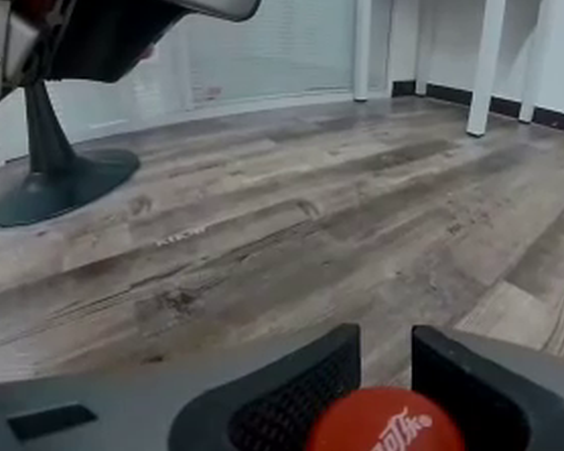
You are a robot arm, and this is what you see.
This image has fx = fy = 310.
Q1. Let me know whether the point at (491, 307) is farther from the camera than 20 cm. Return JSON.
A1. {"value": true}

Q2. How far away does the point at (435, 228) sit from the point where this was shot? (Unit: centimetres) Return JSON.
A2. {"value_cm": 49.8}

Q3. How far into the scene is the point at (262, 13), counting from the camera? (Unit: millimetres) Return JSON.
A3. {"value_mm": 1158}

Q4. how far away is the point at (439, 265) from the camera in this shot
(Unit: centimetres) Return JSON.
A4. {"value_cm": 42.2}

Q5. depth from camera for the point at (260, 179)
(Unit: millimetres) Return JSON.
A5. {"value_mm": 731}

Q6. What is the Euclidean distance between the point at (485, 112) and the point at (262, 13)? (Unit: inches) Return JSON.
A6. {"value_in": 39.7}

